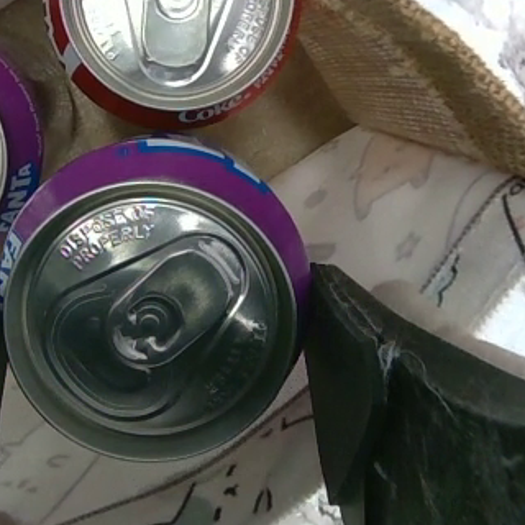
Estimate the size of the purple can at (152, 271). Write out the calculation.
Real size ≈ 6.2 cm
Endpoints: (132, 139), (182, 457)
Size in the image = √((182 − 132)² + (457 − 139)²) = 322 px
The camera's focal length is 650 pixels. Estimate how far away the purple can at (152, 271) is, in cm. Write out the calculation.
Depth = focal length × real size / size in the image = 650 × 6.2 / 322 = 12.5 cm
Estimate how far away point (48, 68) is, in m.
0.259
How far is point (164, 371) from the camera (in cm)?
12.0
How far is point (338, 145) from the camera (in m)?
0.253
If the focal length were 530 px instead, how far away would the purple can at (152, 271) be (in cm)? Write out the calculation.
Depth = focal length × real size / size in the image = 530 × 6.2 / 322 = 10.2 cm
